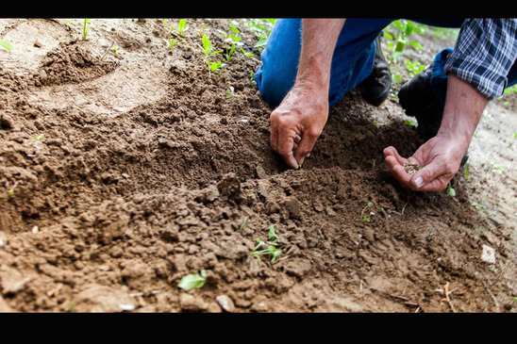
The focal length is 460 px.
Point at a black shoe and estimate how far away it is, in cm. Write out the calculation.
Location: (424, 106)
Edge pixels: (411, 79), (460, 165)
Apparent span = sqrt((460 - 411)^2 + (165 - 79)^2) = 99 px
Actual span: about 22.2 cm
Distance from the camera = focal length * actual span / apparent span = 460 * 22.2 / 99 = 103.2 cm
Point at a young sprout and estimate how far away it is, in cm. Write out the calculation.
Location: (209, 54)
Edge pixels: (203, 36), (216, 70)
Apparent span = sqrt((216 - 203)^2 + (70 - 36)^2) = 36 px
Actual span: about 7.6 cm
Distance from the camera = focal length * actual span / apparent span = 460 * 7.6 / 36 = 97.1 cm
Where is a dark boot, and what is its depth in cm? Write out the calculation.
Location: (376, 79)
Edge pixels: (373, 105), (379, 35)
Apparent span = sqrt((379 - 373)^2 + (105 - 35)^2) = 70 px
Actual span: about 16.4 cm
Distance from the camera = focal length * actual span / apparent span = 460 * 16.4 / 70 = 107.8 cm
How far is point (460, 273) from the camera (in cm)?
72.4
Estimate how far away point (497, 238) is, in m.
0.834
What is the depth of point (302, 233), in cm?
69.6
